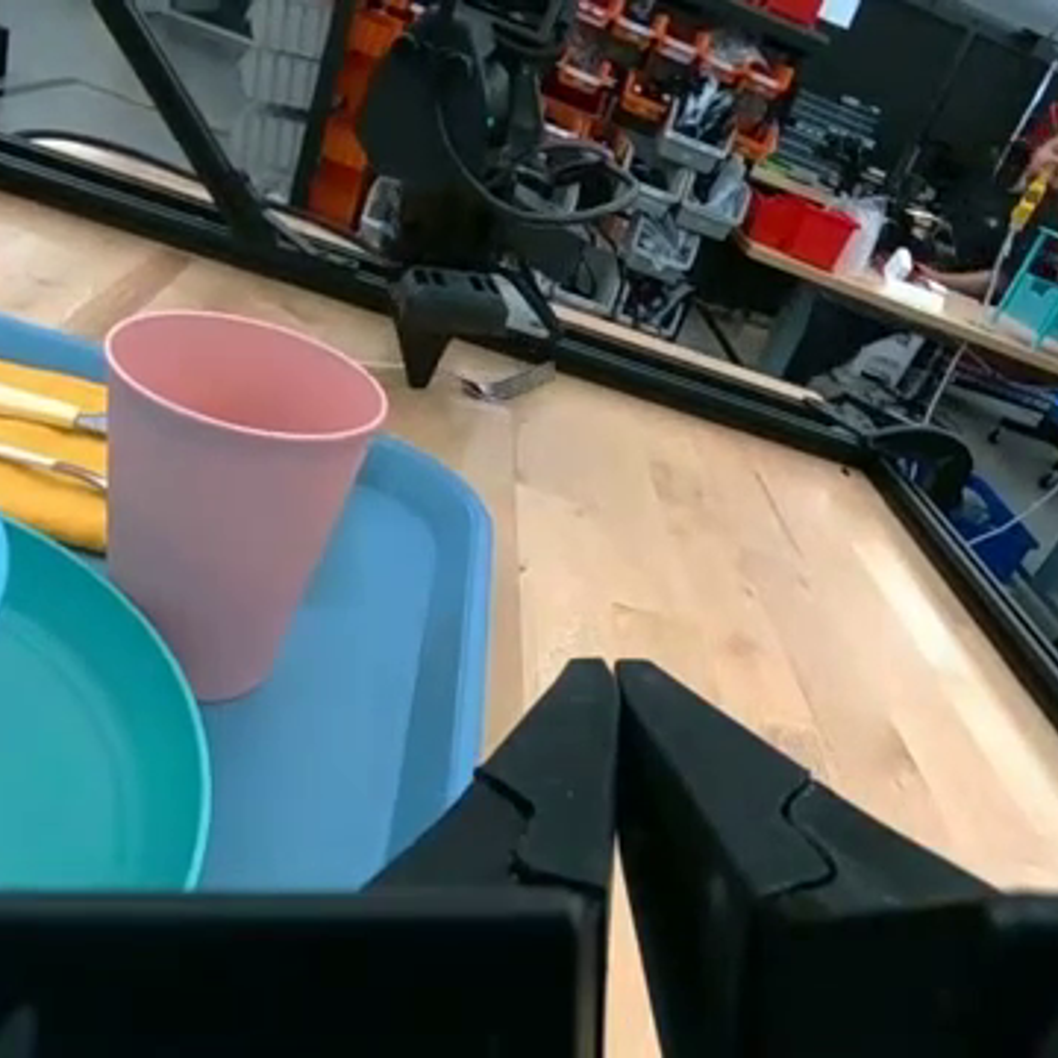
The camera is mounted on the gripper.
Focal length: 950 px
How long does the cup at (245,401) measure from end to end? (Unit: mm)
96
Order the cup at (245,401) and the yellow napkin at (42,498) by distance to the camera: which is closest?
cup
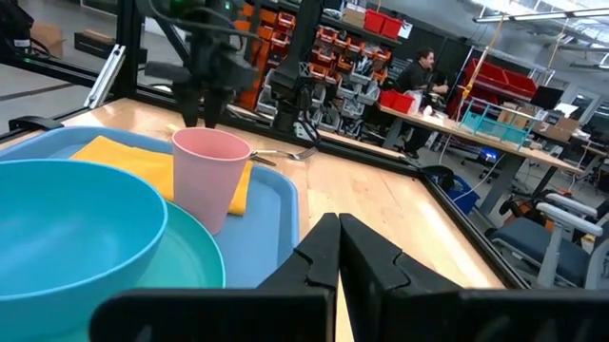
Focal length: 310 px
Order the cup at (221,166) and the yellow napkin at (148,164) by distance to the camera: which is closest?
cup
